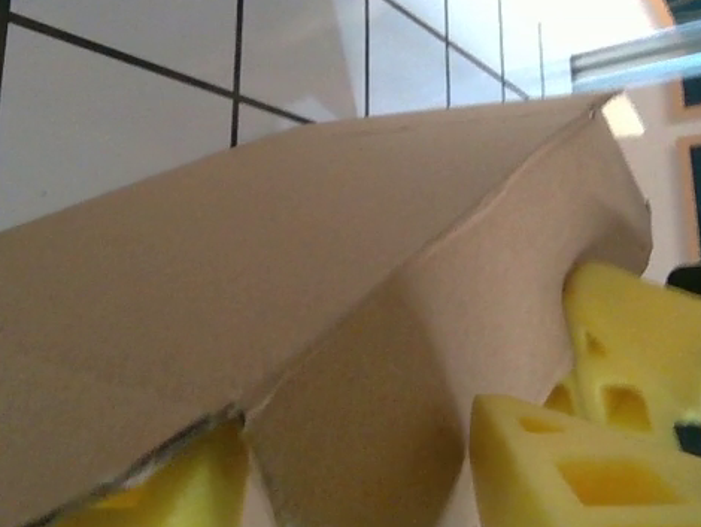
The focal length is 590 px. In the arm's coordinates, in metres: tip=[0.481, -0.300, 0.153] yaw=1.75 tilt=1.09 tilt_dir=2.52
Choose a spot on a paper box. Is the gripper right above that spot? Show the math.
Paper box: pixel (321, 291)
Spot straight below the gripper: (356, 419)
Error right in the picture ~ -0.009 m
Error up in the picture ~ 0.020 m
Picture right, in the arm's axes = (cos(yaw), sin(yaw)) = (cos(1.75), sin(1.75)) = (-0.178, 0.984)
Picture up, in the arm's axes = (-sin(yaw), cos(yaw)) = (-0.984, -0.178)
Move = error right * picture right + error up * picture up = -0.009 * (-0.178, 0.984) + 0.020 * (-0.984, -0.178) = (-0.018, -0.012) m
Target = tip + move = (0.481, -0.300) + (-0.018, -0.012) = (0.463, -0.312) m
Distance to move = sqrt((-0.018)**2 + (-0.012)**2) = 0.022 m
Lined up (within 0.02 m)? 0.022 >= 0.02, so no
